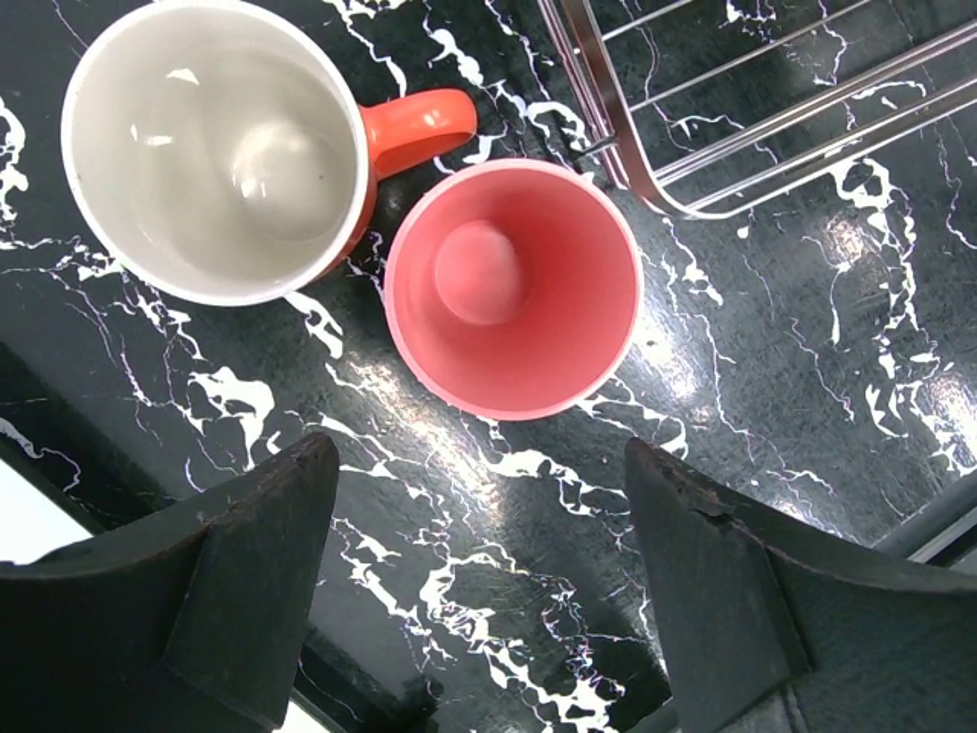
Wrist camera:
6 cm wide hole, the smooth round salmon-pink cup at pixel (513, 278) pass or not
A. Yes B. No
B
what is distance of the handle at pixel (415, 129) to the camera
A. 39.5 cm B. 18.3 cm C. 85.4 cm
B
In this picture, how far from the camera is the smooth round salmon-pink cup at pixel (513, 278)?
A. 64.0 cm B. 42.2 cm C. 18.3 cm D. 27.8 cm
D
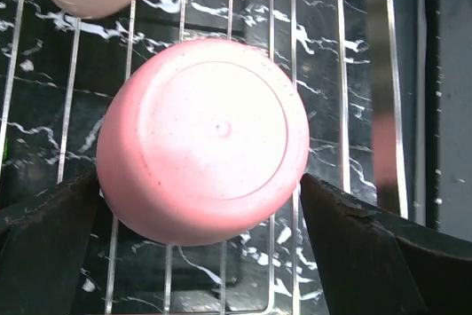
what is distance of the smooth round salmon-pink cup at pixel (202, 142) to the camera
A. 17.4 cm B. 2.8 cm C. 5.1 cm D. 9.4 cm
D
